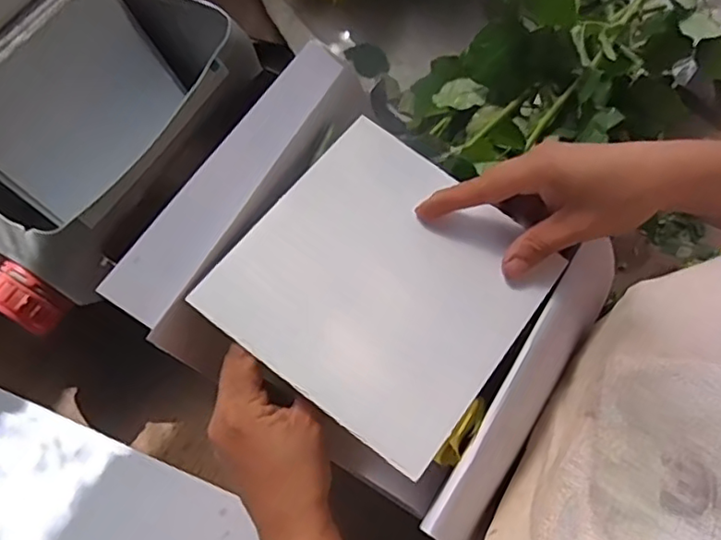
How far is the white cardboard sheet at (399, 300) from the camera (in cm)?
34.4
